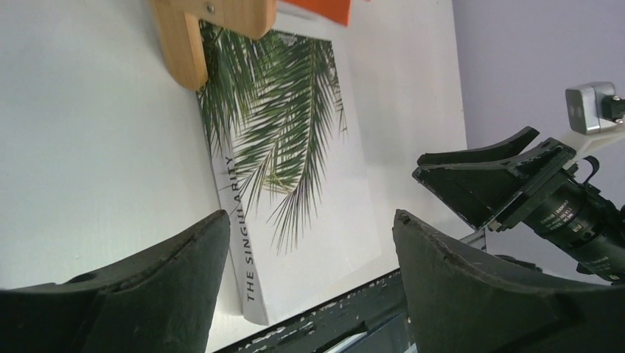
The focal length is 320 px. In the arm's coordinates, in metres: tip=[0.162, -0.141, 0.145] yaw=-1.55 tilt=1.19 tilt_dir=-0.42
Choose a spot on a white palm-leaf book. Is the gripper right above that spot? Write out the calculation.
White palm-leaf book: at (276, 103)
Where the gripper would land: (178, 215)
Offset right in the image ≈ 0.067 m
Offset up in the image ≈ 0.099 m
Image right, in the arm's axes = (cos(yaw), sin(yaw)) = (cos(-1.55), sin(-1.55)) = (0.021, -1.000)
Image up, in the arm's axes = (-sin(yaw), cos(yaw)) = (1.000, 0.021)
Move = offset right × image right + offset up × image up = 0.067 × (0.021, -1.000) + 0.099 × (1.000, 0.021) = (0.100, -0.065) m
Target = tip + move = (0.162, -0.141) + (0.100, -0.065) = (0.262, -0.206) m
Distance to move = √(0.100² + (-0.065)²) = 0.119 m
Lined up (within 0.02 m)? 0.119 ≥ 0.02, so no
